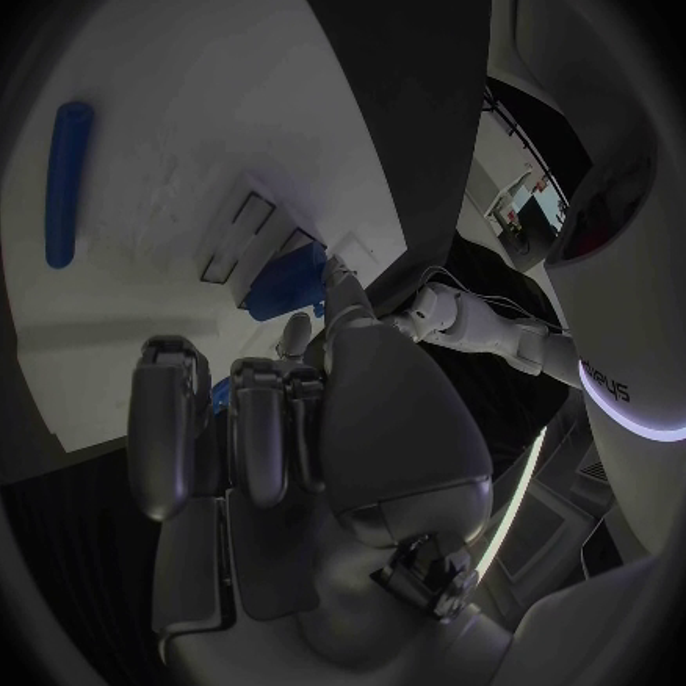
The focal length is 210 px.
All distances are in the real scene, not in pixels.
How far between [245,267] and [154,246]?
0.184ft

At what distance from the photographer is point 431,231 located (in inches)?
12.45

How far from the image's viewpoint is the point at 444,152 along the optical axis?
0.531 ft

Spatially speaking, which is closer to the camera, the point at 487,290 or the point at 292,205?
the point at 292,205

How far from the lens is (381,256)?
0.27 meters

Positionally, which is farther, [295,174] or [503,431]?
[503,431]

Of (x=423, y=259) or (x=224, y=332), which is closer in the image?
(x=224, y=332)

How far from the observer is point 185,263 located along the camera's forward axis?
3.80 inches

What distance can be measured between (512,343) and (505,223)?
1300mm

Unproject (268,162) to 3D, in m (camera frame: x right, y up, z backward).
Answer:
(-0.037, 0.073, -0.087)

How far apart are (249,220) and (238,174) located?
0.068 feet

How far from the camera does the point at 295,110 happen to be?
0.07 metres

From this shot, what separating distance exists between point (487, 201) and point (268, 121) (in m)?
1.68

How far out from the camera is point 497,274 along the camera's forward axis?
45.73 inches

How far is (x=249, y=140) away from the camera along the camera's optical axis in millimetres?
73

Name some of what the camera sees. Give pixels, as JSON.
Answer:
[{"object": "blue peg", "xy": [68, 184]}]

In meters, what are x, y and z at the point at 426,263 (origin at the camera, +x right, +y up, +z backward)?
(0.203, 0.151, -0.473)

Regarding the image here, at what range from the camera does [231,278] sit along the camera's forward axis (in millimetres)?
121
